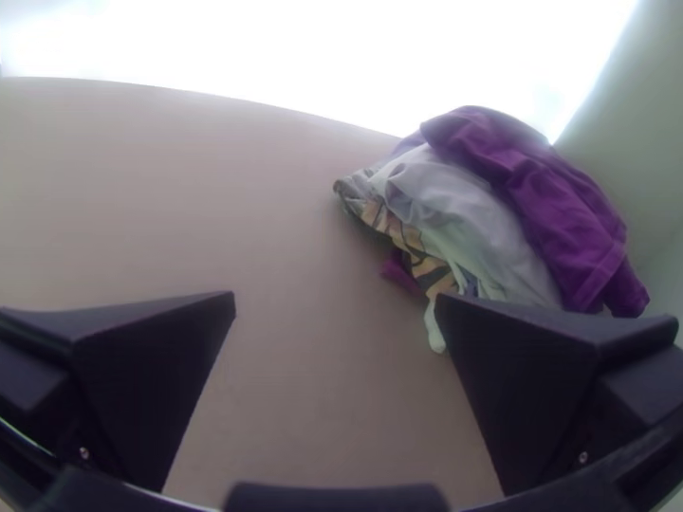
What is the distance between the camera and point column 299, row 215? Answer in centimeters. -> Point column 299, row 215 lies at roughly 38.9cm from the camera.
What distance is point column 402, row 265 from the camera at? Answer in centimeters. -> Point column 402, row 265 has a depth from the camera of 36.5cm.
Please identify which of point column 359, row 417 and point column 481, row 379 is nearest the camera. -> The nearer to the camera, of point column 359, row 417 and point column 481, row 379, is point column 481, row 379.
How far apart are point column 481, row 379 and point column 402, row 265 in real space, point to point? Answer in centimeters. -> Taking depth into account, point column 481, row 379 and point column 402, row 265 are 28.7cm apart.
